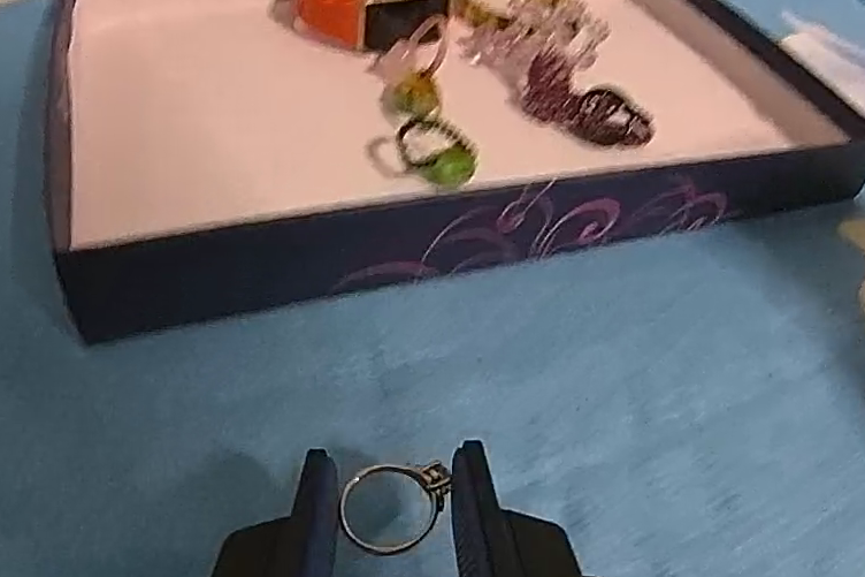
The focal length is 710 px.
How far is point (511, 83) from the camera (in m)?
0.266
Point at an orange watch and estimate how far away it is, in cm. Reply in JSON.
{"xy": [360, 4], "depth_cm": 25.3}
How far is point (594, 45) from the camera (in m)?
0.277
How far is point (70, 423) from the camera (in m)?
0.147
